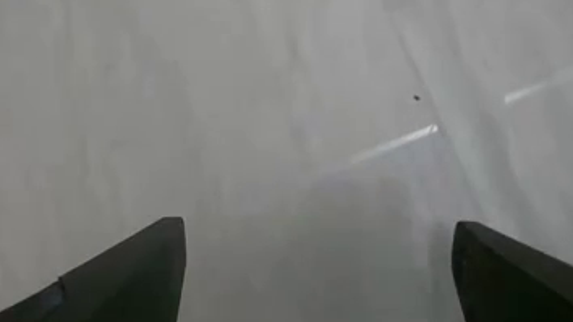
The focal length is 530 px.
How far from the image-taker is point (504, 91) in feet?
0.42

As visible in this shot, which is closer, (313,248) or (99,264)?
(99,264)

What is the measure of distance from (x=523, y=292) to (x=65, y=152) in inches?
4.48

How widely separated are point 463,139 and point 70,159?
101 millimetres

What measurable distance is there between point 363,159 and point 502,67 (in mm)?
41

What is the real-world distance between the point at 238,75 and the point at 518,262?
0.266 feet

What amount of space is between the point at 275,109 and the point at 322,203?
27mm

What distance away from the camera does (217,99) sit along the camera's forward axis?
5.33 inches

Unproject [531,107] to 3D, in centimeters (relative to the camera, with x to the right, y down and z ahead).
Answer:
(5.9, -1.3, 12.6)

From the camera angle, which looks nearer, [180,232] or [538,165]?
[180,232]

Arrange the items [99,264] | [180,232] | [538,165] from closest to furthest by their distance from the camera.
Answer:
[99,264], [180,232], [538,165]

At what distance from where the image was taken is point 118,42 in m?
0.14

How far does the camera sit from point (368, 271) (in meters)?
0.12

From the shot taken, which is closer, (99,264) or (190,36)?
(99,264)

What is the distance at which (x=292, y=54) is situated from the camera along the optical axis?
13.5 cm

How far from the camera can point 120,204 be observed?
0.14 metres

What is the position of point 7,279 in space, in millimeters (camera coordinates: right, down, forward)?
(-73, 31, 136)

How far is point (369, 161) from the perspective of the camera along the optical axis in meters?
0.13

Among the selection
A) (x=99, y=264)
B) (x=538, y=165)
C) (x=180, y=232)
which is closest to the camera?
(x=99, y=264)

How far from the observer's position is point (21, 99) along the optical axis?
0.14 meters

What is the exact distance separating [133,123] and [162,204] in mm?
23

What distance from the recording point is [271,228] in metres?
0.13

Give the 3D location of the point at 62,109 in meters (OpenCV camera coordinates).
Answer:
(-0.061, -0.014, 0.140)
